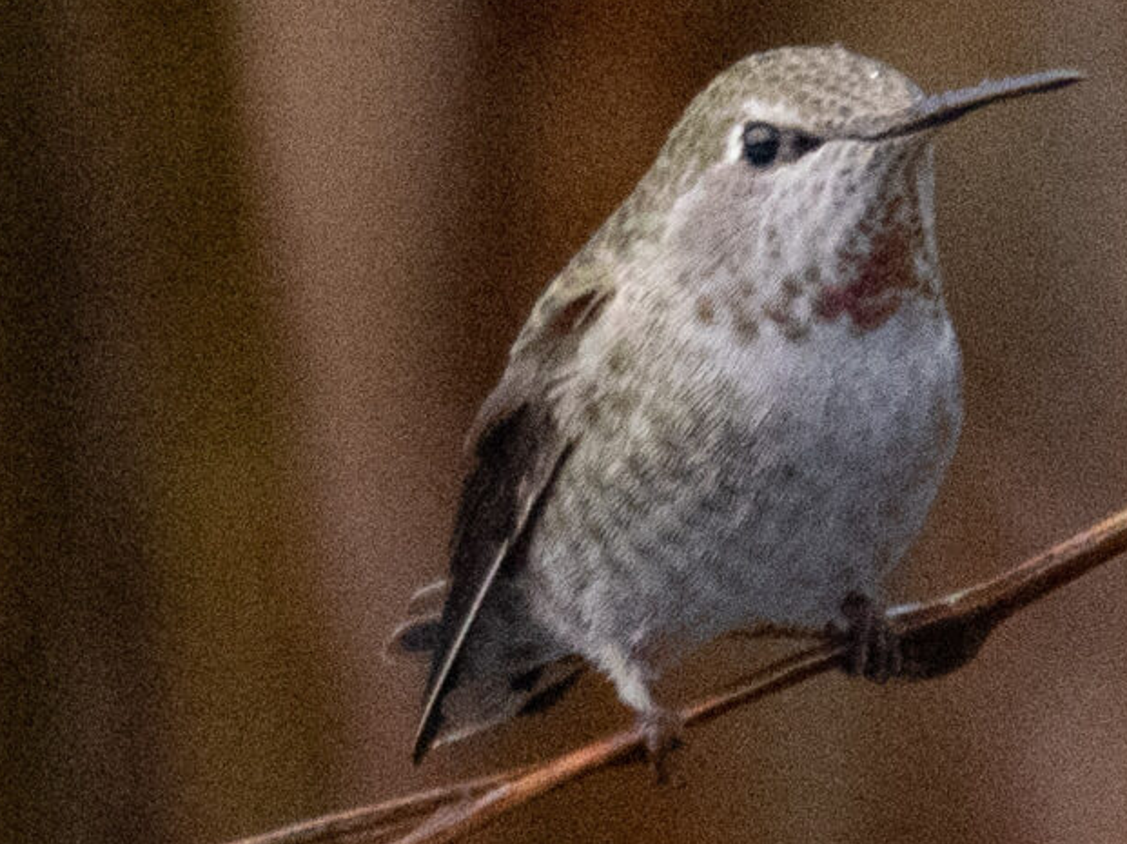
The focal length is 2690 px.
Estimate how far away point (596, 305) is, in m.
0.19
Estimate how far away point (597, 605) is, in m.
0.20
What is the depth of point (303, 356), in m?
0.20
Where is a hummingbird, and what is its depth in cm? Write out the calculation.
Position in the image: (712, 403)
Opposite edges: (418, 761), (919, 91)
Span in pixels = √((919 - 418)² + (761 - 91)²) = 837 px
True span ≈ 5.9 cm
Depth = focal length × true span / span in pixels = 2690 × 5.9 / 837 = 19.0 cm
